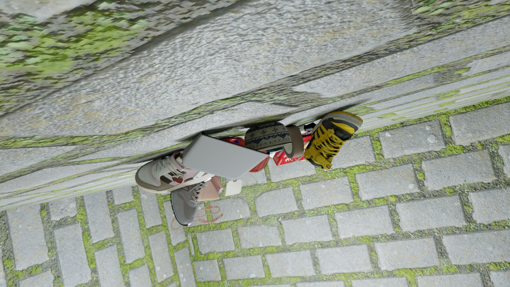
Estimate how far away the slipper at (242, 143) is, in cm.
103.3
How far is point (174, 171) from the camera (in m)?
1.016
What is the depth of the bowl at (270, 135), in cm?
87.5
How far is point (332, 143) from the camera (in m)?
0.944
